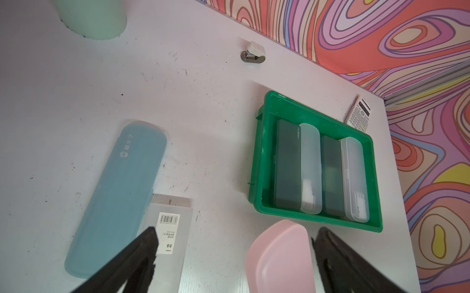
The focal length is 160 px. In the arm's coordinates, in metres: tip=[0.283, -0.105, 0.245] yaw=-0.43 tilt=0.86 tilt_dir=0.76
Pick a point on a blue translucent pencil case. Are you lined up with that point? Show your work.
Blue translucent pencil case: pixel (108, 228)
Where the gripper would land, going straight down: (185, 212)
Gap right in the picture ≈ -0.108 m
Gap up in the picture ≈ -0.017 m
Picture right, in the arm's axes = (cos(yaw), sin(yaw)) = (cos(-0.43), sin(-0.43)) = (0.909, -0.417)
Picture up, in the arm's axes = (-sin(yaw), cos(yaw)) = (0.417, 0.909)
Move = gap right · picture right + gap up · picture up = -0.108 · (0.909, -0.417) + (-0.017) · (0.417, 0.909) = (-0.105, 0.030) m
Goal = tip + move = (0.283, -0.105) + (-0.105, 0.030) = (0.178, -0.075) m
Distance to move = √((-0.105)² + 0.030²) = 0.109 m
Lined up (within 0.02 m)? 0.109 ≥ 0.02, so no
